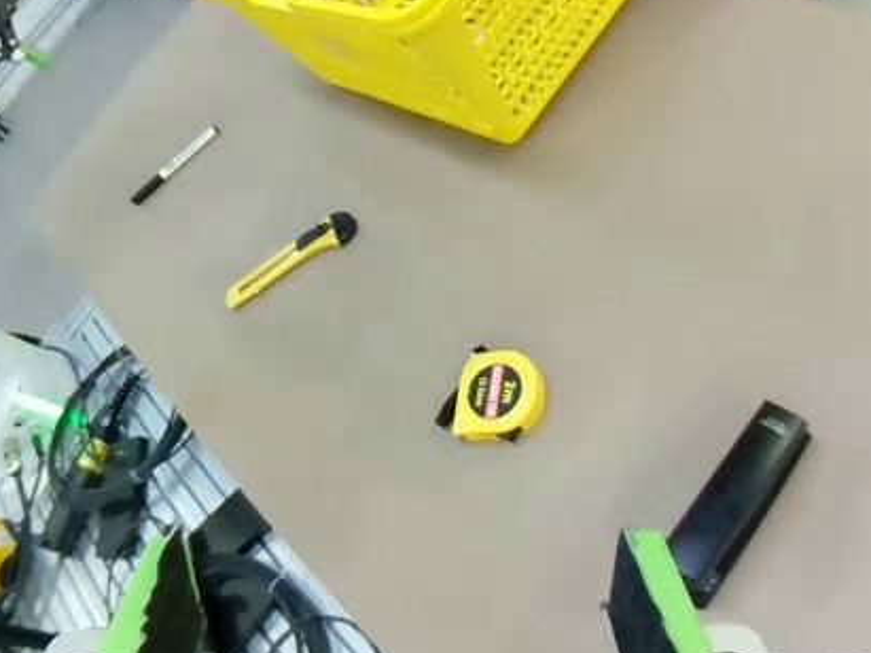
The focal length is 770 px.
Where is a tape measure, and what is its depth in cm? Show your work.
Position in the image: (494, 401)
Opposite edges: (477, 439), (521, 354)
Size in the image = sqrt((521 - 477)**2 + (439 - 354)**2) = 96 px
True size ~ 6.3 cm
Distance = focal length * true size / size in the image = 770 * 6.3 / 96 = 50.5 cm
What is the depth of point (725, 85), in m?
0.538
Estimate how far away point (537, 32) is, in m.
0.555
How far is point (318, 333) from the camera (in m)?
0.638
